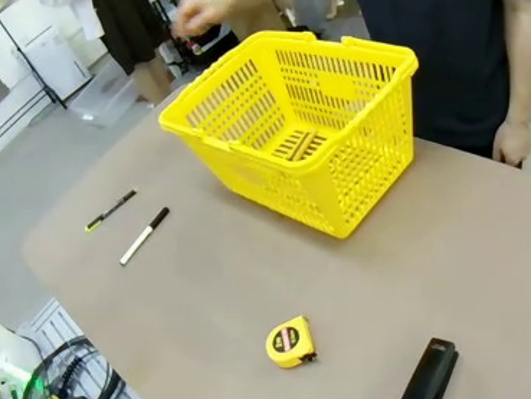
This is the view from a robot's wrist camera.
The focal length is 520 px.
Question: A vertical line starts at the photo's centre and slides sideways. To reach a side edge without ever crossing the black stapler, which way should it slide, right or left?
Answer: left

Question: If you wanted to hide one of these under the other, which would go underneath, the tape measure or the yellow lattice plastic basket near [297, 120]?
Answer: the tape measure

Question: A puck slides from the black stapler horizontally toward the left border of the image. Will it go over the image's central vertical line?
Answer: yes

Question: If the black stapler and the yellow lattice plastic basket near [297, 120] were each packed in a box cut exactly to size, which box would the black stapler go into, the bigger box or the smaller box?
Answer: the smaller box

